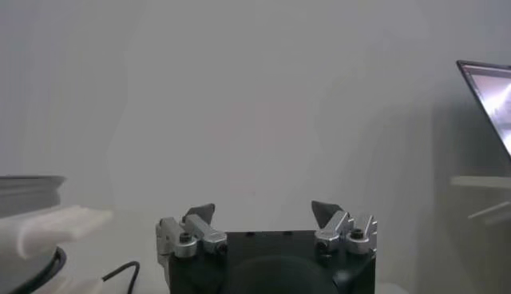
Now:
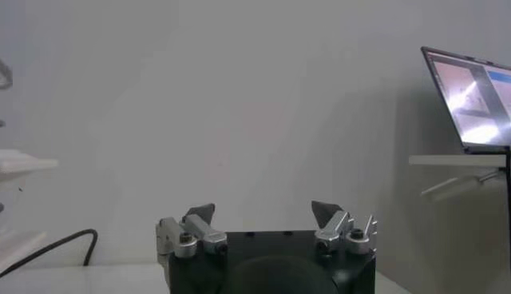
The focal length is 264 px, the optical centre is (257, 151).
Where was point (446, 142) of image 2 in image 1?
[493, 158]
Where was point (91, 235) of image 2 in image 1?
[134, 267]
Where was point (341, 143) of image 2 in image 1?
[376, 165]
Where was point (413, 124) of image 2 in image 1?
[453, 141]
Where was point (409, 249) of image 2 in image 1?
[459, 277]
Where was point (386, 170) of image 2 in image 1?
[427, 191]
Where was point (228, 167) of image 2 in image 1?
[262, 195]
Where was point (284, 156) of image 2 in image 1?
[318, 182]
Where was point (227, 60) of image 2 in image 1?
[257, 90]
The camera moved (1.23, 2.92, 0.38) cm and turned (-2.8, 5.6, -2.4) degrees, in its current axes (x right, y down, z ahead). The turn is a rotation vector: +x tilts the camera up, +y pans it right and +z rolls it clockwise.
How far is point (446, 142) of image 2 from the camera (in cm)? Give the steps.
Same point in image 1: (493, 158)
Lens distortion: small
Corrected for the turn = (493, 158) rotated by (2.8, -5.6, 2.4) degrees = (450, 154)
Shift in y = 154 − 142 = 12 px
Pixels from centre = 154 − 151 = 3 px
Depth = (focal length × move down − pixels from centre × move ahead) ÷ shift = (264 × 2.92 − 3 × 0.38) ÷ 12 = (770.88 − 1.14) ÷ 12 = 769.74 ÷ 12 = 64.1 cm
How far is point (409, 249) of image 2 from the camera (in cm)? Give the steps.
Same point in image 1: (459, 277)
Lens distortion: small
Corrected for the turn = (459, 277) rotated by (2.8, -5.6, 2.4) degrees = (413, 261)
Shift in y = 261 − 249 = 12 px
Pixels from centre = 261 − 151 = 110 px
Depth = (focal length × move down − pixels from centre × move ahead) ÷ shift = (264 × 2.92 − 110 × 0.38) ÷ 12 = (770.88 − 41.8) ÷ 12 = 729.08 ÷ 12 = 60.8 cm
